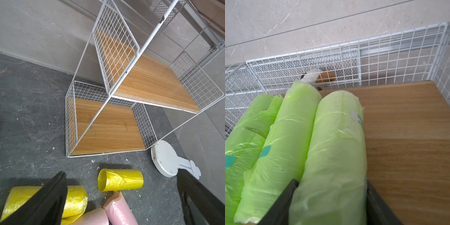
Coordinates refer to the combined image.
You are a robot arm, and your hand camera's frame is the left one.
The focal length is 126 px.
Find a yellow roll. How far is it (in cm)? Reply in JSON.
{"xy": [120, 179], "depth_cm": 32.9}
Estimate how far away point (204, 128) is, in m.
0.665
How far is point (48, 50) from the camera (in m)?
0.460
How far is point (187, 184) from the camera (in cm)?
7.7
